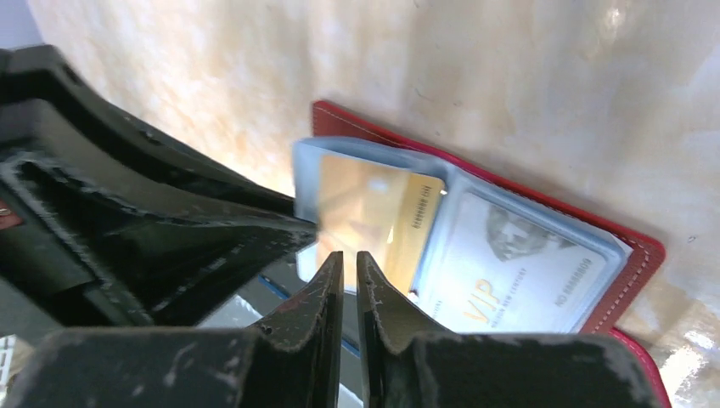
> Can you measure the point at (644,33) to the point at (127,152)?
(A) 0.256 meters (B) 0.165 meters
B
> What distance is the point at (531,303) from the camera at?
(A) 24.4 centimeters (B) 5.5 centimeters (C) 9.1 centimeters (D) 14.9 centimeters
D
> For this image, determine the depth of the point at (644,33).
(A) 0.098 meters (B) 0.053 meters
A
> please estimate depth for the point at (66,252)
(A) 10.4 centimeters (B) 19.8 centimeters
A
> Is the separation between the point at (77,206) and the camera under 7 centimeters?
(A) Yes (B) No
B
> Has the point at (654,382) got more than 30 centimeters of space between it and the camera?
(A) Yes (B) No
B
